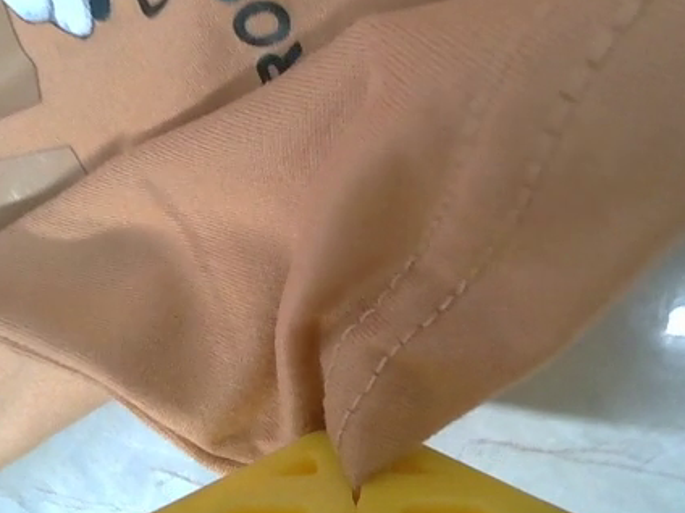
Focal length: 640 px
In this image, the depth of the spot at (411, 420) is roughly 0.09 m.
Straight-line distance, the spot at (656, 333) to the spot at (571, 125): 0.03 m.
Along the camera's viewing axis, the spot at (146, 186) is 0.10 m out.
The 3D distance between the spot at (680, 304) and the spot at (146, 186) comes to 0.08 m.
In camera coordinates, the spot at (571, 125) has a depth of 0.07 m.
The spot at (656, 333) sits 0.08 m from the camera.
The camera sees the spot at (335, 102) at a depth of 0.09 m.
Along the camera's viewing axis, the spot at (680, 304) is 0.08 m out.
